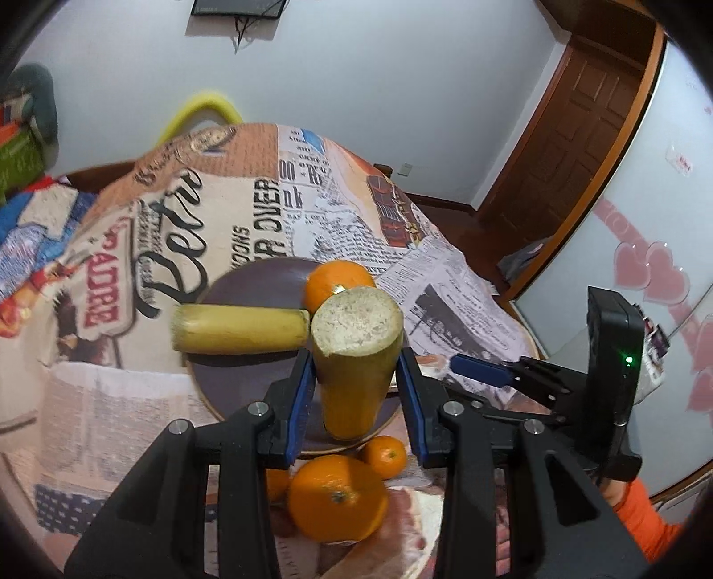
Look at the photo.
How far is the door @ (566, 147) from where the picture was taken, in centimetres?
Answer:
133.4 centimetres.
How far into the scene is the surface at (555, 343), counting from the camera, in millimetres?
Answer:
1091 millimetres.
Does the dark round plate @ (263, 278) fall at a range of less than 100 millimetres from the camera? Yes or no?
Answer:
No.
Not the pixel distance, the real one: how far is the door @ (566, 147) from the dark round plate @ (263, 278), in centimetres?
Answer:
214.8 centimetres.
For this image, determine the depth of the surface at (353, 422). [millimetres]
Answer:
137 millimetres.
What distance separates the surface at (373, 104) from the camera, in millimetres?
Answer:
1264 millimetres.
